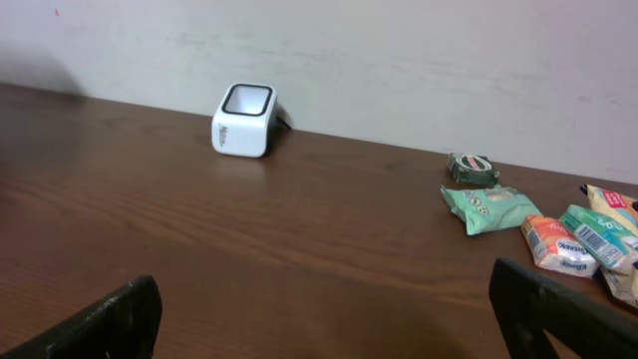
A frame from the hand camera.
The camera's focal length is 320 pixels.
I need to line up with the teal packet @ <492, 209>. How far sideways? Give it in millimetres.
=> 214 millimetres to the right.
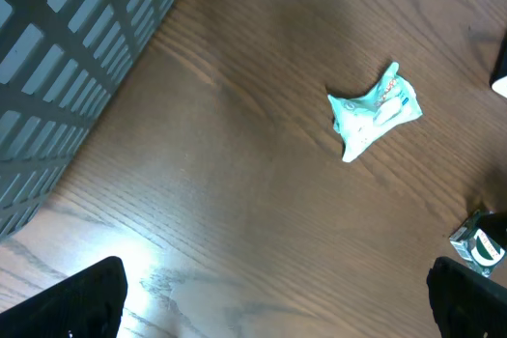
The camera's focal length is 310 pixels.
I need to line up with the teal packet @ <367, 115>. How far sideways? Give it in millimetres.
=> 107 millimetres to the right.
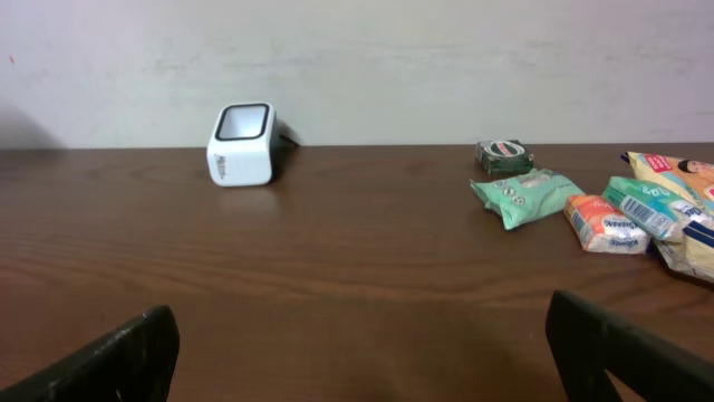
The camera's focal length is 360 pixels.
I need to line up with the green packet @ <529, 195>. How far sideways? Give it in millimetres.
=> 190 millimetres to the right.
